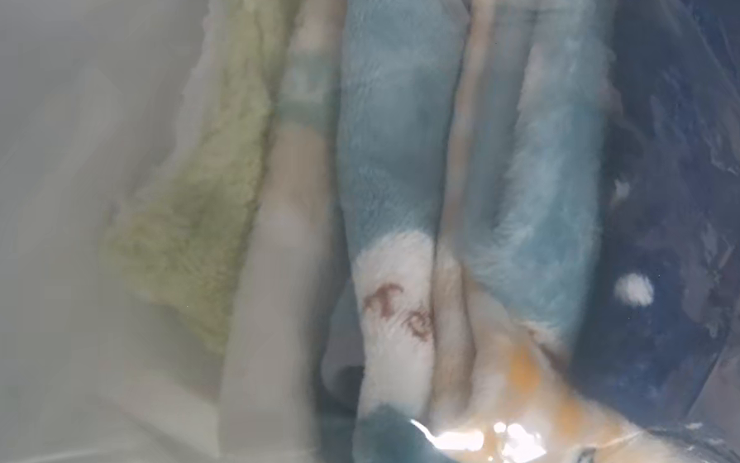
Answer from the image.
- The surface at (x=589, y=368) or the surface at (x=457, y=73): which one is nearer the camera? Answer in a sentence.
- Comparing how far the surface at (x=589, y=368) and the surface at (x=457, y=73) are from the camera, the nearer is the surface at (x=589, y=368).
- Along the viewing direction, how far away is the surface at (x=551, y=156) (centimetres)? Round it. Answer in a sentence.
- The range from the camera to the surface at (x=551, y=156) is 16 cm.
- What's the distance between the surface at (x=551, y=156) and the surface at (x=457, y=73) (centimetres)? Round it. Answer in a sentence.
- A straight line from the surface at (x=551, y=156) to the surface at (x=457, y=73) would be 4 cm long.
